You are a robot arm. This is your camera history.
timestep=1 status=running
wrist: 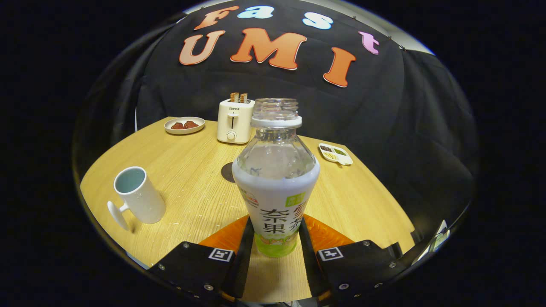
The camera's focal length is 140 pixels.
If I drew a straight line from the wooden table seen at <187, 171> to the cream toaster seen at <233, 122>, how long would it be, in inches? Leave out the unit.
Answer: 9.0
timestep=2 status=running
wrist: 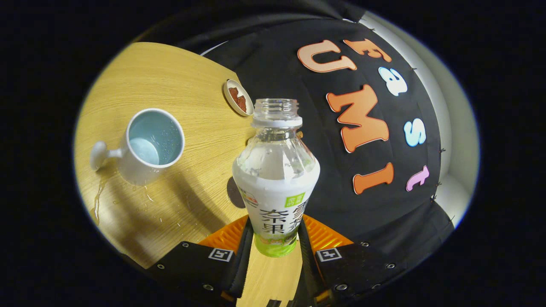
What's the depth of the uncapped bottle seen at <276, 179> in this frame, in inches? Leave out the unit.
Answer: 3.0
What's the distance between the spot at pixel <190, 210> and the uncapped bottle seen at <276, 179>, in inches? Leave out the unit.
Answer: 9.1
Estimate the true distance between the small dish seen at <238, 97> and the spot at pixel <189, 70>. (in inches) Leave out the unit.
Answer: 11.1
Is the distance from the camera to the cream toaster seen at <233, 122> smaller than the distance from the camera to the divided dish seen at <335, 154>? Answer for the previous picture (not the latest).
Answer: yes
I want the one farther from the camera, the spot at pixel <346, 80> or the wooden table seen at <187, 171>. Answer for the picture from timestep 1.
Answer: spot at pixel <346, 80>
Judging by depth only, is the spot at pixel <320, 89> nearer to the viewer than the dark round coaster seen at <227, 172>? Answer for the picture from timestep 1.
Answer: no
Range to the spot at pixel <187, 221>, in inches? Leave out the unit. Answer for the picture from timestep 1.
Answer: 7.1
